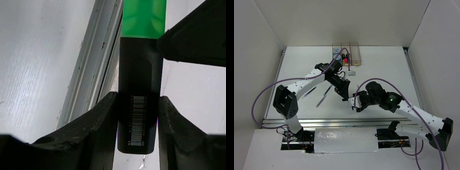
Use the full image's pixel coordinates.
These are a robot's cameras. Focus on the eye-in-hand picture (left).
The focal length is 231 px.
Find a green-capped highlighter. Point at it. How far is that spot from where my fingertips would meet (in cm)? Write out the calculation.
Where the fingertips would meet: at (137, 98), depth ≈ 14.9 cm
Green-capped highlighter: at (140, 71), depth ≈ 13.9 cm
Ahead = object depth − fingertip depth = 13.9 − 14.9 = -1.0 cm
Right of the fingertips ≈ 0.2 cm
Down from the fingertips ≈ -1.8 cm
Straight-line distance = √(ahead² + right² + down²) = √((-1.0)² + 0.2² + (-1.8)²) = 2.1 cm
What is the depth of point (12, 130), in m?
0.268
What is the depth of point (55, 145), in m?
0.065
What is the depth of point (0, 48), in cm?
24.1
